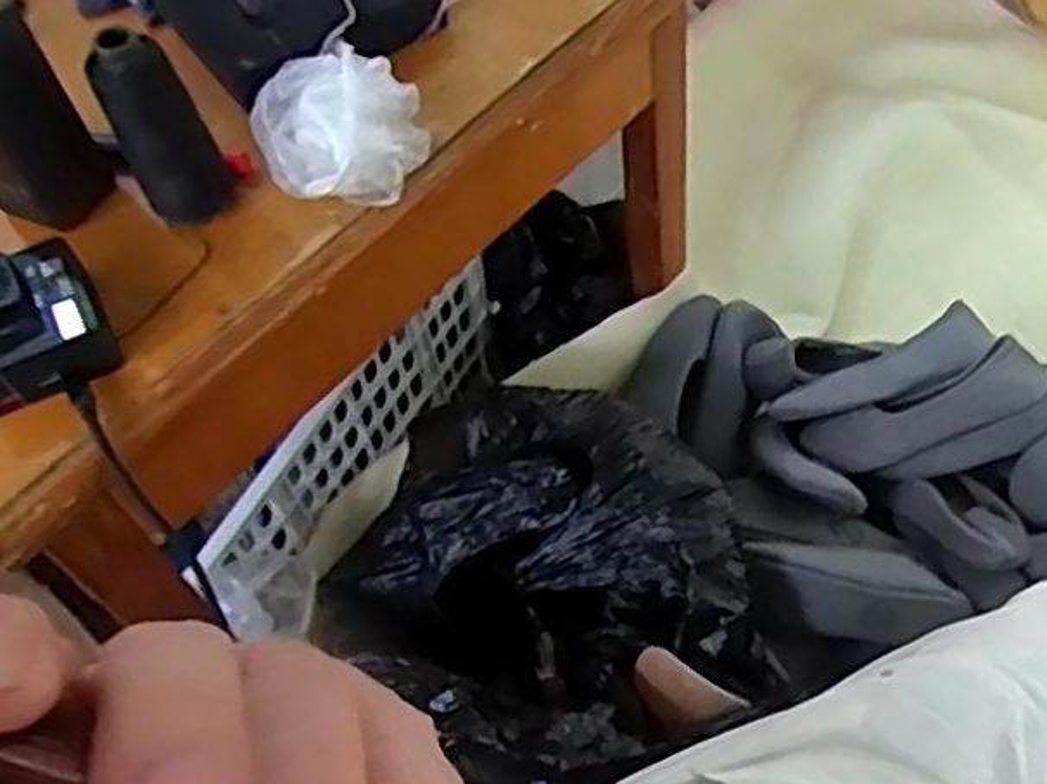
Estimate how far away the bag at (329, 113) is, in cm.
61.4
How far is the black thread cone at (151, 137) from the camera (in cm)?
57.5
